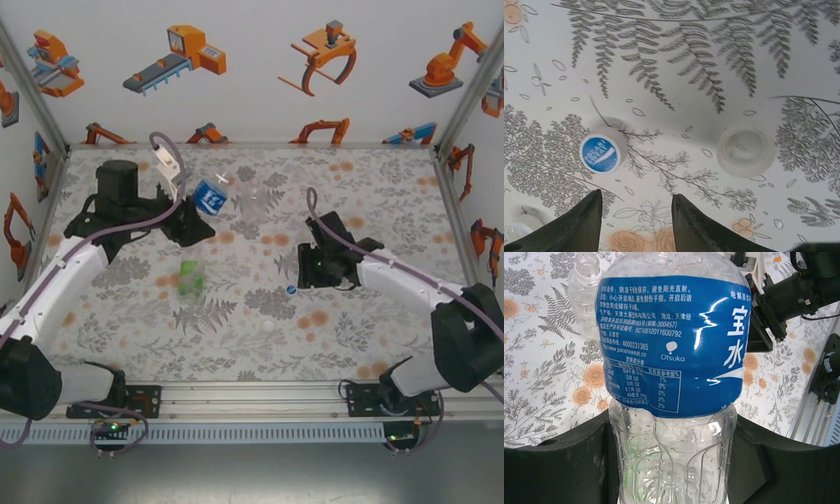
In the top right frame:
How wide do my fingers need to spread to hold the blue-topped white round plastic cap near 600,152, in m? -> about 0.033 m
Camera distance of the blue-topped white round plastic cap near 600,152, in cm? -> about 17.8 cm
